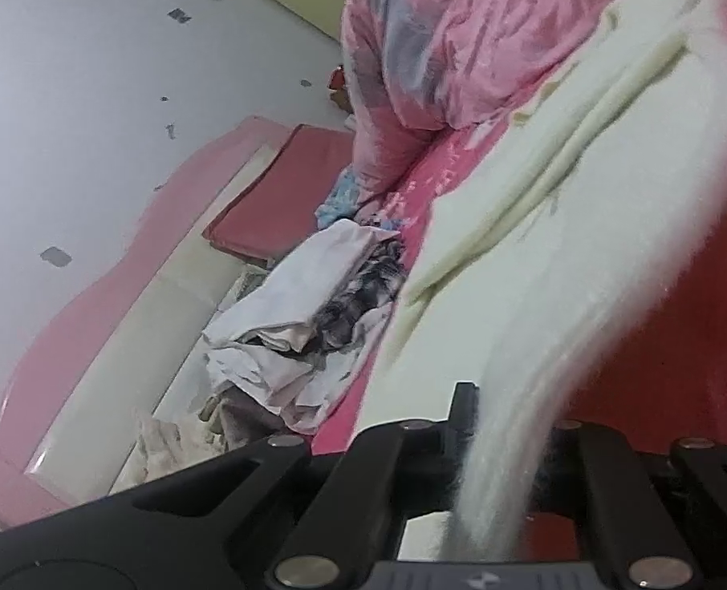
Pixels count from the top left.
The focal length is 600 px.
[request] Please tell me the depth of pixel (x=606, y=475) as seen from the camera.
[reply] 0.08 metres
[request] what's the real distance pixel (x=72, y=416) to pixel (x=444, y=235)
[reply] 1.08 metres
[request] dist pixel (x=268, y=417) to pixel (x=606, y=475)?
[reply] 0.84 metres
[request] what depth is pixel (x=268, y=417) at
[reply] 0.88 metres
